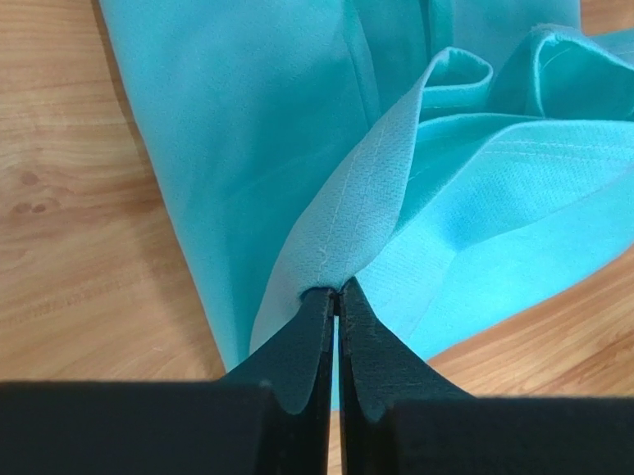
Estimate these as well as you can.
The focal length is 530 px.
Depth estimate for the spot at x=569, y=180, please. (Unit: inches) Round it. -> 7 in from the camera.
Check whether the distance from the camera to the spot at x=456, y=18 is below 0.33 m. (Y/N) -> Y
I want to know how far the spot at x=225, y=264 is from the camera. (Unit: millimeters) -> Its depth is about 222 mm.
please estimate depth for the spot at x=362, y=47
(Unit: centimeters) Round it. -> The camera is 23 cm from the spot at x=362, y=47.
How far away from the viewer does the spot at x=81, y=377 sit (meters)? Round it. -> Looks like 0.22 m.
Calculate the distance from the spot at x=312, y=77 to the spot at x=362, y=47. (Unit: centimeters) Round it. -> Just about 3 cm.
